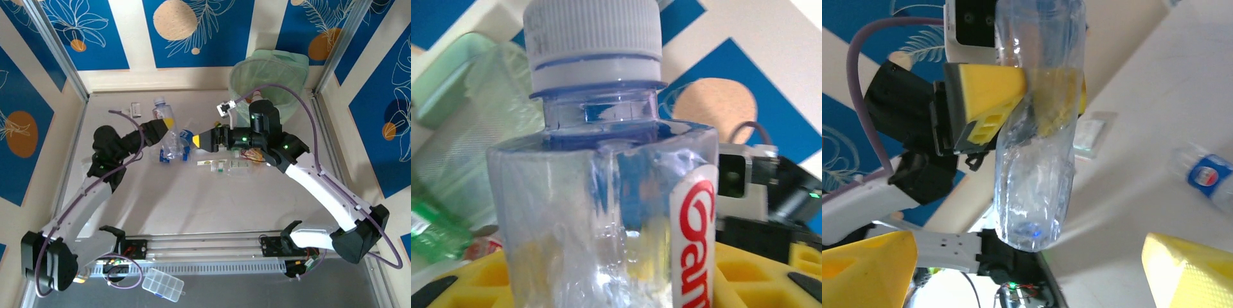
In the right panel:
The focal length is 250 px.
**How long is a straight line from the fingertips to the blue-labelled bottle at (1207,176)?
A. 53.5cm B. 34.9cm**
B.

